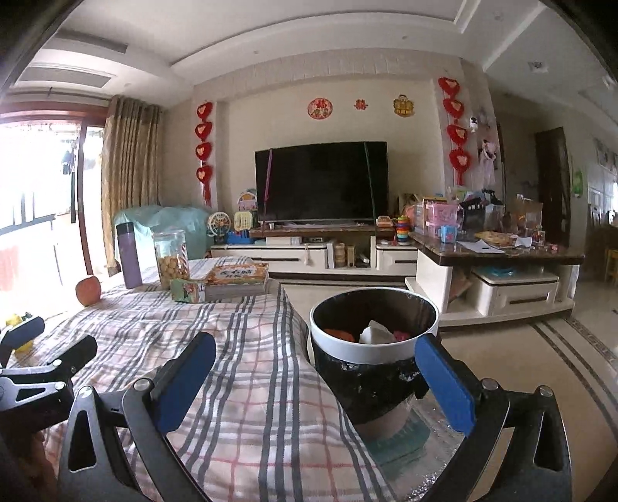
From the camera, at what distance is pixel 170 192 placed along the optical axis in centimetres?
244.3

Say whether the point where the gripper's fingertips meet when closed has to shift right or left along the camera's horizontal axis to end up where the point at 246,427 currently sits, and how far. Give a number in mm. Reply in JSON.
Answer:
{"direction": "left", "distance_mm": 62}

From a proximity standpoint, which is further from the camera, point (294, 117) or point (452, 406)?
point (294, 117)

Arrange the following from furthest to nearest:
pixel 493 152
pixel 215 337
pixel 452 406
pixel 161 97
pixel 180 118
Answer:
pixel 180 118 → pixel 161 97 → pixel 493 152 → pixel 215 337 → pixel 452 406

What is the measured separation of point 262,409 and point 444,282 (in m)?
1.107

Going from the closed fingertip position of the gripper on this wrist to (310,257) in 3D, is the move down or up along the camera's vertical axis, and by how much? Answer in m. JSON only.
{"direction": "up", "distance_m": 0.092}

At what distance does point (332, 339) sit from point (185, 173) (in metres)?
2.797

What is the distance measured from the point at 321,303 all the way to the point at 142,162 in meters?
2.897

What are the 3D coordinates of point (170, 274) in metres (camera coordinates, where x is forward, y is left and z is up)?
(0.543, 0.374, -0.027)

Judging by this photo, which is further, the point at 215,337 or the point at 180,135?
the point at 180,135

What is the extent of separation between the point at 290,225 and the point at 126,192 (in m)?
1.902

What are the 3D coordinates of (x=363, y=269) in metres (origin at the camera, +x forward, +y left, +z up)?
(1.917, -0.405, -0.039)

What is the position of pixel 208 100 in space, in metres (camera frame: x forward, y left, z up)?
(1.989, 1.171, 1.824)

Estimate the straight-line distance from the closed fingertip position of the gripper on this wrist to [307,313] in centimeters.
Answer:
139.0

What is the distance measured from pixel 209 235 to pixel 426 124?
233.8cm

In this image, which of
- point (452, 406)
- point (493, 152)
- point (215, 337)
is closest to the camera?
point (452, 406)

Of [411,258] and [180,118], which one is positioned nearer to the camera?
[411,258]

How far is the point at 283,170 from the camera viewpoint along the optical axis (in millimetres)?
1984

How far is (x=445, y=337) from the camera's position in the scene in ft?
3.419

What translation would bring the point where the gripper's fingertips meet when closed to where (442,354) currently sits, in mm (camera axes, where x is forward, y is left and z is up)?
(-46, -52, 0)

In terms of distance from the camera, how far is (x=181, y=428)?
16.2cm

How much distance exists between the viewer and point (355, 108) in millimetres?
1885

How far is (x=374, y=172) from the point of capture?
1.821m

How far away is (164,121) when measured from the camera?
2.235m

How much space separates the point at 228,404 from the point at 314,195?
1929 millimetres

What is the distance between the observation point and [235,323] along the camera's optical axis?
0.365m

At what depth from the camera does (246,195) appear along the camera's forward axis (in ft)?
7.482
